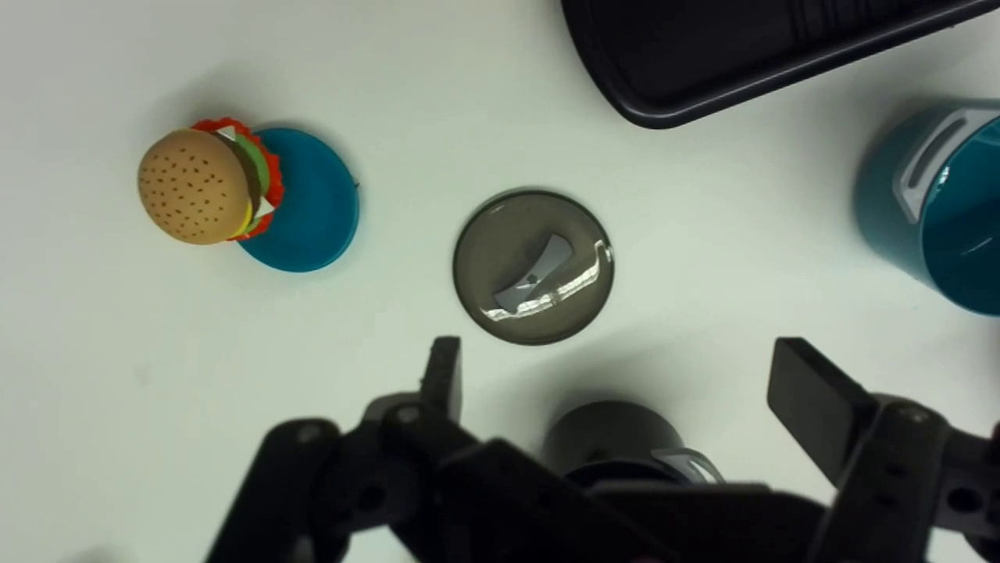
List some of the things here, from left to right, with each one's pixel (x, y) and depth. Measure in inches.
toy hamburger: [208, 181]; 12.9 in
blue round plate: [316, 220]; 15.8 in
gray pot lid: [532, 267]; 15.9 in
black tray: [660, 63]; 13.7 in

